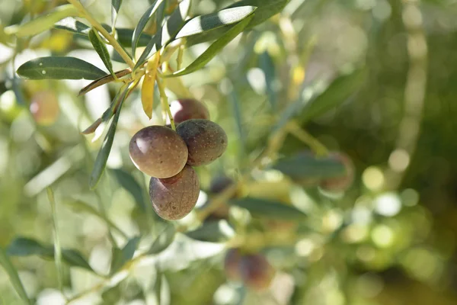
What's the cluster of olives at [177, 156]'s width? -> Around 0.029 m, I'd say.
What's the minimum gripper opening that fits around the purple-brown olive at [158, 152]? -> About 0.018 m across.
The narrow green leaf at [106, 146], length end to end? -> About 0.036 m, I think.
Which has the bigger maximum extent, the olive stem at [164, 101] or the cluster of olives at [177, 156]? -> The cluster of olives is bigger in reality.
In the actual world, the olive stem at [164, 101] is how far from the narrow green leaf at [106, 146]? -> 0.029 m or so.
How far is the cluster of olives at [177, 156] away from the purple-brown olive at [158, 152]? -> Straight line: 0.009 m.
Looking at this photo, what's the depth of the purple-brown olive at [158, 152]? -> It's about 0.265 m away.
